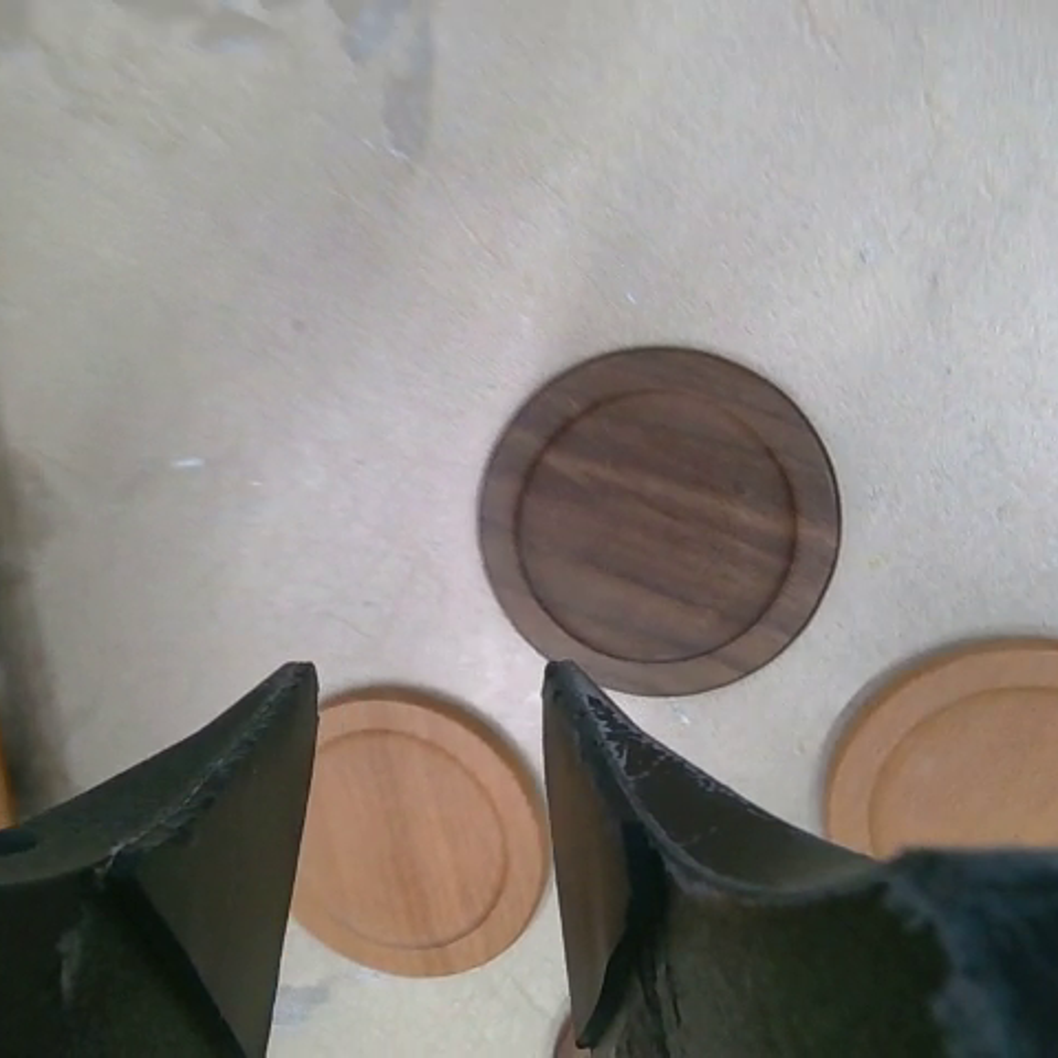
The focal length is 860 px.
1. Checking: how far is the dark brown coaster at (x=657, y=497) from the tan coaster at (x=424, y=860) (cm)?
approx 12.6 centimetres
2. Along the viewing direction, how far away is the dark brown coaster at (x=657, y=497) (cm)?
I'd say 21.6 centimetres.
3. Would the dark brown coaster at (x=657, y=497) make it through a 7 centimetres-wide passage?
No.
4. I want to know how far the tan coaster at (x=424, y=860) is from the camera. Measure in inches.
About 9.9 inches from the camera.
